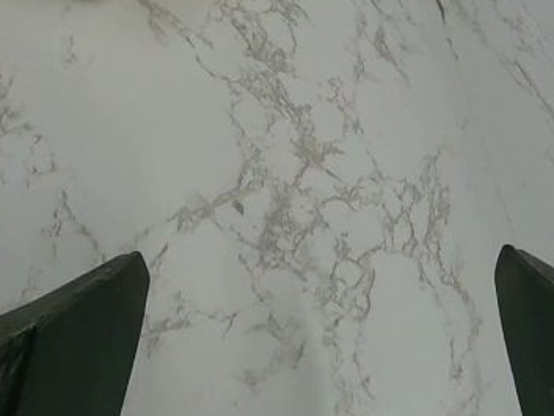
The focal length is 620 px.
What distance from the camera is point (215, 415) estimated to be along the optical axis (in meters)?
0.278

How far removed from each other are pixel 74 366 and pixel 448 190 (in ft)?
1.089

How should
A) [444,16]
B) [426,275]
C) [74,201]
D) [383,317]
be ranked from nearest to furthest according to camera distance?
[74,201] → [383,317] → [426,275] → [444,16]

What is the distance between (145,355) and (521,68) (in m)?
0.397

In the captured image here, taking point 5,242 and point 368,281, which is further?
point 368,281

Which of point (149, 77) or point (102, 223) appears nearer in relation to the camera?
point (102, 223)

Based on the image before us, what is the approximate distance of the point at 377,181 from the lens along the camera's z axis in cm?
37.9

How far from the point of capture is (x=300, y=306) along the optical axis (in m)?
0.319

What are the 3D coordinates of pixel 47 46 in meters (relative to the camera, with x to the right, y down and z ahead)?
(-0.117, -0.083, 0.321)

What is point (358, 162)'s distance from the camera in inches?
14.92

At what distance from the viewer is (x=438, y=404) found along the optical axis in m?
0.330

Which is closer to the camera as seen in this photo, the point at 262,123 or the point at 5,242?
the point at 5,242

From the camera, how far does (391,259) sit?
357 mm

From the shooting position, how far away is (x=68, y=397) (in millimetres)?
107

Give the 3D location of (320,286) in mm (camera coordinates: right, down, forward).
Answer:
(24, 42, 330)

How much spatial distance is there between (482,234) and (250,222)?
0.166 metres

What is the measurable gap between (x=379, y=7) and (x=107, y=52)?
21.8 cm

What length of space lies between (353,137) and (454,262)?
0.331 feet

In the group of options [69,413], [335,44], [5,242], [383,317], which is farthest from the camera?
[335,44]

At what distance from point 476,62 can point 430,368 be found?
0.862ft

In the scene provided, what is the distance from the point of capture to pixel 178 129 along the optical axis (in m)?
0.333

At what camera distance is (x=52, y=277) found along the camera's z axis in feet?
0.899

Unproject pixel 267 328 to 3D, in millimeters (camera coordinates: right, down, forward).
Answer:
(-4, 59, 306)
